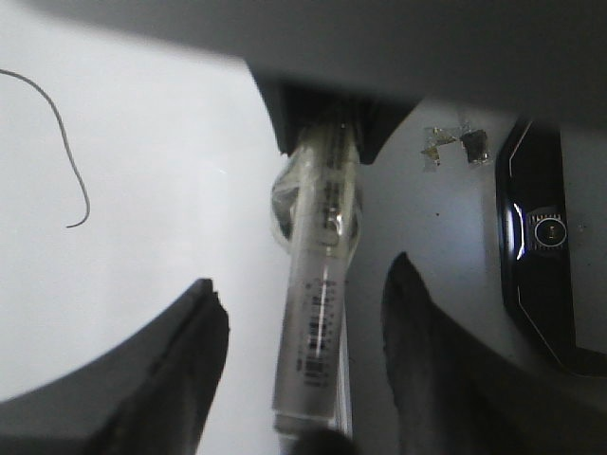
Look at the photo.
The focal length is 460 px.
Q: Identify whichever of the round lens at pixel 549,232 and the spot at pixel 29,241 lies farther from the camera.
A: round lens at pixel 549,232
Q: Range to the spot at pixel 242,340, in metres? Leave out the unit.
A: 0.340
Q: Tell me how far it is between the round lens at pixel 549,232 and the spot at pixel 321,413. Give it in metres. Leave out the unit.
A: 0.807
Q: Taking the spot at pixel 161,28 as the closer one, how much farther is the spot at pixel 111,287, in metres? Leave out the unit.
A: 0.221
Q: When you look at this photo, can you tell me which of the two, the spot at pixel 321,413 or the spot at pixel 520,351, is positioned farther away from the camera that took it?
A: spot at pixel 520,351
Q: Depth of the spot at pixel 457,286 from the viewer, in metres? Leave out the unit.
A: 0.995
Q: Distance, the spot at pixel 242,340 to the spot at pixel 161,28, in metres? Leave out the unit.
A: 0.305
